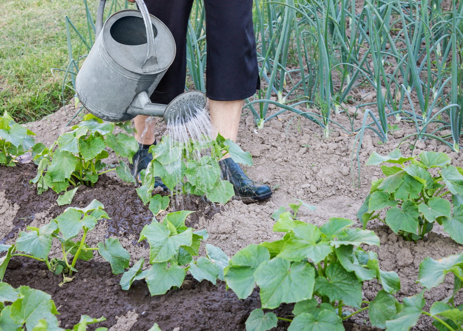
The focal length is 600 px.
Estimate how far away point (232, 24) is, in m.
1.863
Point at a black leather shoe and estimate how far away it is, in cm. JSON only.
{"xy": [243, 181], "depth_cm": 197.2}
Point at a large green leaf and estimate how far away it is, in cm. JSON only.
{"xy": [284, 282], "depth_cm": 126.6}
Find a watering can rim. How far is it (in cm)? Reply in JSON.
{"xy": [156, 22], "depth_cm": 176.8}
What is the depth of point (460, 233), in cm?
150.4
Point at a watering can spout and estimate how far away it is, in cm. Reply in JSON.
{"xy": [171, 109], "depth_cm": 165.5}
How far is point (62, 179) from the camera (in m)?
1.820
